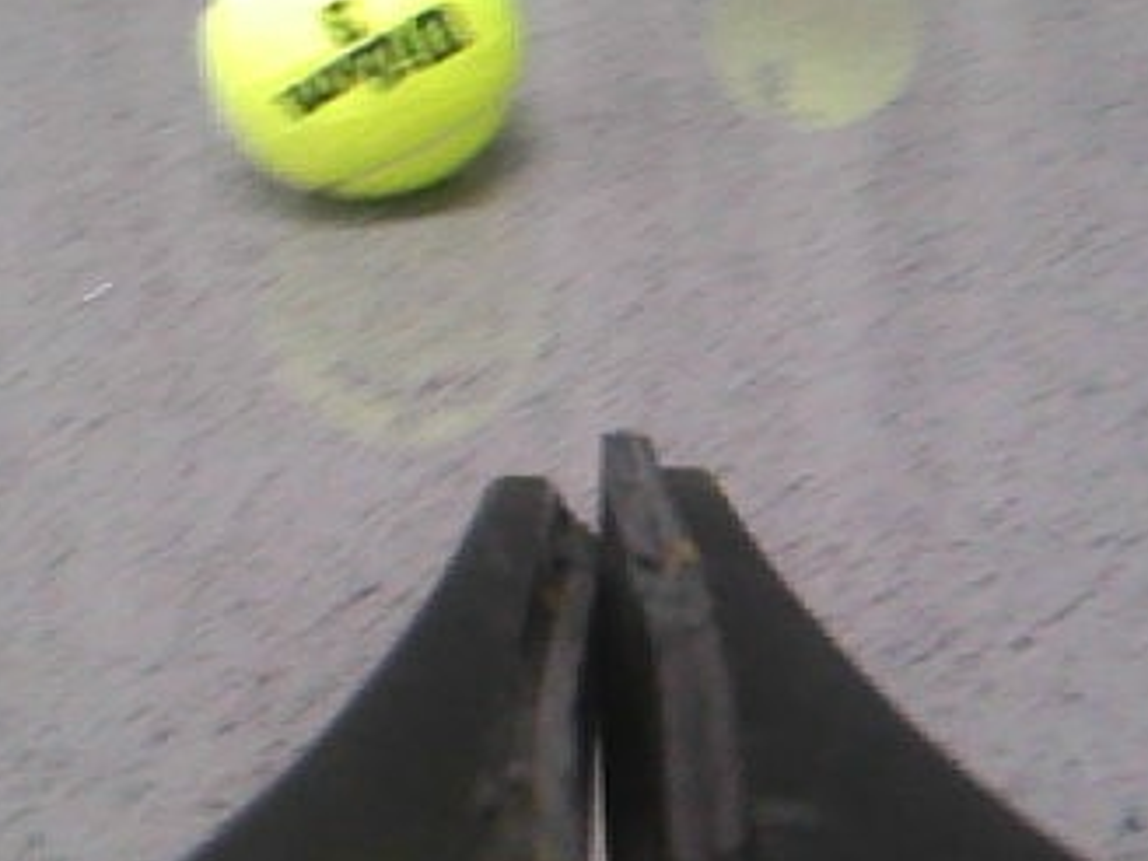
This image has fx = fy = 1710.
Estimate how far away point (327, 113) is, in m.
0.358
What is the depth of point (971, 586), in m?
0.247
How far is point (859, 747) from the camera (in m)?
0.082
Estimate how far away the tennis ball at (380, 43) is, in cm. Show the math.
Actual size ≈ 6.8 cm
Endpoints: (201, 43), (519, 43)
Size in pixels = 519 - 201 = 318 px
Distance = focal length · actual size / size in pixels = 1710 · 6.8 / 318 = 36.6 cm
